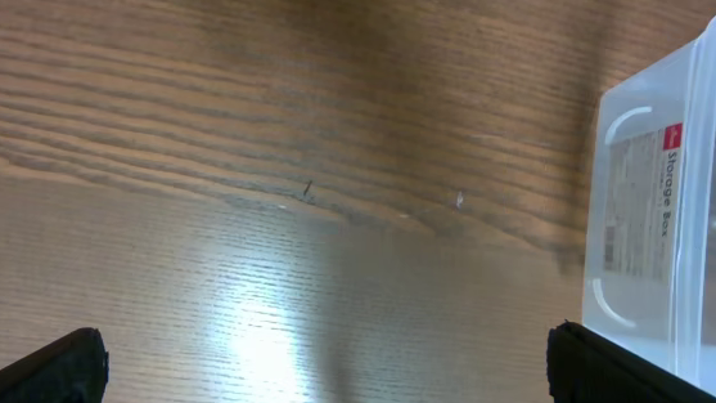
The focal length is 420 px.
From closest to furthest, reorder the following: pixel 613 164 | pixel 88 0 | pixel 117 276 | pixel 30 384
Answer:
pixel 30 384
pixel 88 0
pixel 117 276
pixel 613 164

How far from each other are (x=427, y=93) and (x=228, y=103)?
0.403 feet

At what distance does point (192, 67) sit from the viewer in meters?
0.238

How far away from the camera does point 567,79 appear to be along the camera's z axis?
27.8 cm

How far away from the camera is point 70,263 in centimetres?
24.9

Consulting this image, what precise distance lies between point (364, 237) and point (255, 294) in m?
0.081

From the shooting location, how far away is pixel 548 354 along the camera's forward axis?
0.087 metres

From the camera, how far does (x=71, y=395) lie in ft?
0.248

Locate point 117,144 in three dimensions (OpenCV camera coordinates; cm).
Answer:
(-14.3, -3.3, 24.0)

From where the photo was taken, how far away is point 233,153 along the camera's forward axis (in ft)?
0.828

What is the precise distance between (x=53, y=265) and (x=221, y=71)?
6.24 inches

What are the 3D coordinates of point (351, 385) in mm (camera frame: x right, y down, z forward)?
(-5, 131, 298)

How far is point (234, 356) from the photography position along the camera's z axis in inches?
10.98

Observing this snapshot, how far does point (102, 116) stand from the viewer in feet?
0.772

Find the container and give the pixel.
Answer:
[679, 198]

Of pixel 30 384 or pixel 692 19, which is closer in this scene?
pixel 30 384

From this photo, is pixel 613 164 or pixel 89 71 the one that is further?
pixel 613 164
